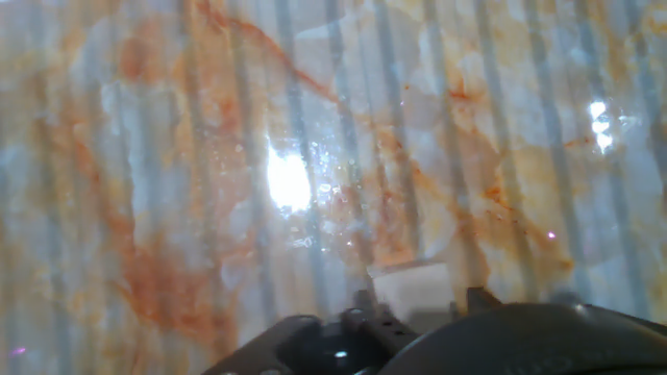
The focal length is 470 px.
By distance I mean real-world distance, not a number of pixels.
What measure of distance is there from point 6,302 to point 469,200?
419 millimetres

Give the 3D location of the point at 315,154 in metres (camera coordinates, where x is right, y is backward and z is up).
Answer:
(-0.023, -0.425, 0.032)

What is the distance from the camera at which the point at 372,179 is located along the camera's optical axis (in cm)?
42.2

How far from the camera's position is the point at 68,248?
1.376 feet

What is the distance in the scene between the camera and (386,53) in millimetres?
433

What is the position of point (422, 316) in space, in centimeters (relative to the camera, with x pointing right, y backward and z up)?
(6.1, -34.9, -9.4)

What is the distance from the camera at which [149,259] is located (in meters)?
0.418

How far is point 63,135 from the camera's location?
1.410ft

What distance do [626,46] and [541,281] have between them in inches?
8.97

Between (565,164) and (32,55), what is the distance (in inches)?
19.50

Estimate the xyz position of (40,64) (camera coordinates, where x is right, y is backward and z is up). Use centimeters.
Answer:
(-27.7, -43.6, 11.6)

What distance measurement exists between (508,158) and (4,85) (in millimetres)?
465

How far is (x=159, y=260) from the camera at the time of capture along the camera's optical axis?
41.8 centimetres

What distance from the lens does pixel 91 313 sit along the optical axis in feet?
1.357

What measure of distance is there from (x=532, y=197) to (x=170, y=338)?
34.0 cm

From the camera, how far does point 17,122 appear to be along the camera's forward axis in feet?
1.415

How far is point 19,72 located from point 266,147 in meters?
0.240

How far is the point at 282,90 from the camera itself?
431 millimetres
